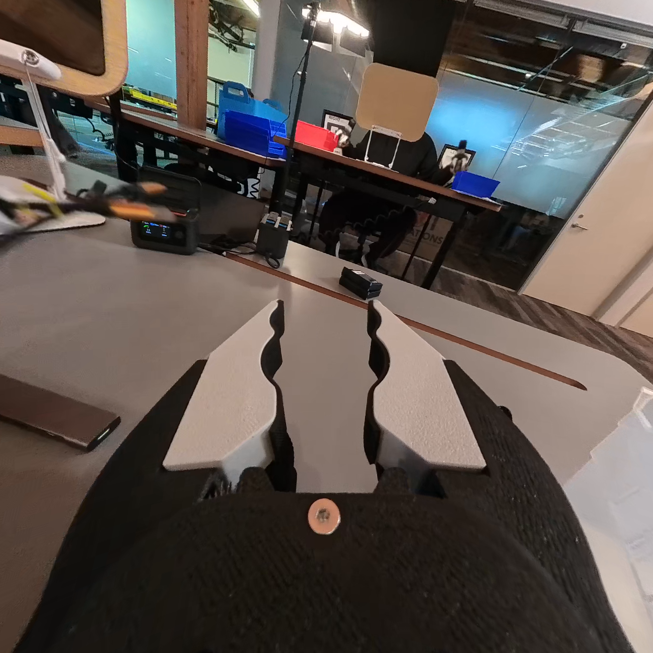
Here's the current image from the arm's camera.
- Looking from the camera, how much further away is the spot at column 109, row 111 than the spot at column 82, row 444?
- 147.9 centimetres
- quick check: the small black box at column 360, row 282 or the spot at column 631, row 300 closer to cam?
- the small black box at column 360, row 282
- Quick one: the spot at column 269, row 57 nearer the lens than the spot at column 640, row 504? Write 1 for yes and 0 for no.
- 0
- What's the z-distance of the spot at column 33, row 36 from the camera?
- 28.3 centimetres
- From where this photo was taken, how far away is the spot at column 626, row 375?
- 42.8 centimetres
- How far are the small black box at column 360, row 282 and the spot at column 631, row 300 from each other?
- 452.9 centimetres
